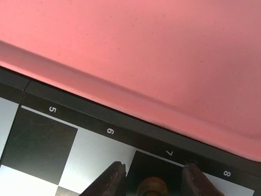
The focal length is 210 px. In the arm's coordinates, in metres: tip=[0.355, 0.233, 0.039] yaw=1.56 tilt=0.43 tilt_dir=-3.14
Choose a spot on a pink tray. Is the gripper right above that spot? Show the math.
Pink tray: at (169, 53)
Spot straight below the gripper: (156, 166)
Offset right in the image ≈ 0.006 m
Offset up in the image ≈ 0.060 m
Image right, in the arm's axes = (cos(yaw), sin(yaw)) = (cos(1.56), sin(1.56)) = (0.011, 1.000)
Image up, in the arm's axes = (-sin(yaw), cos(yaw)) = (-1.000, 0.011)
Move = offset right · image right + offset up · image up = 0.006 · (0.011, 1.000) + 0.060 · (-1.000, 0.011) = (-0.060, 0.007) m
New position = tip + move = (0.355, 0.233) + (-0.060, 0.007) = (0.295, 0.240) m
Length of the move = √((-0.060)² + 0.007²) = 0.060 m
Lined up (within 0.02 m)? 0.060 ≥ 0.02, so no
